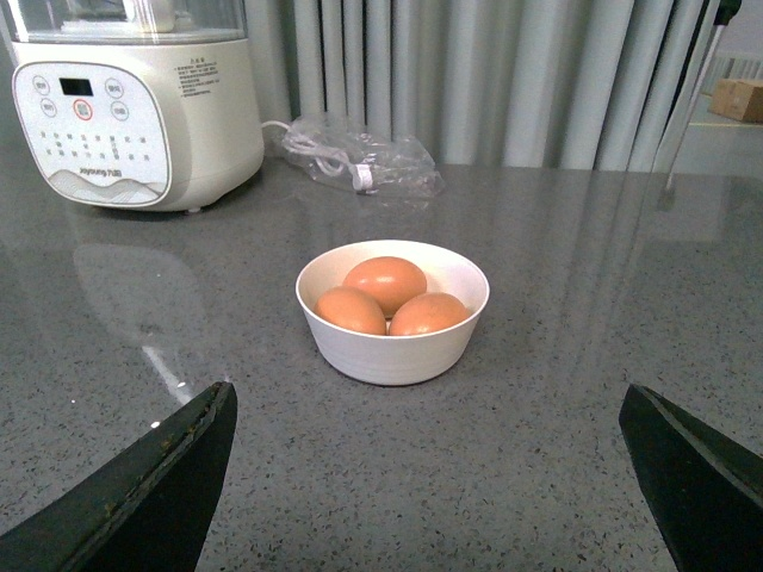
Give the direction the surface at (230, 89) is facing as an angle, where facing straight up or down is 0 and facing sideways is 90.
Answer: 89°
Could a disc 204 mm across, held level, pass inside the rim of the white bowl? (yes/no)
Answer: no
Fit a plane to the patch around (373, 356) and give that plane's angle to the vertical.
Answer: 16°
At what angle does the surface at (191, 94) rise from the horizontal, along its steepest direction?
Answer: 87°
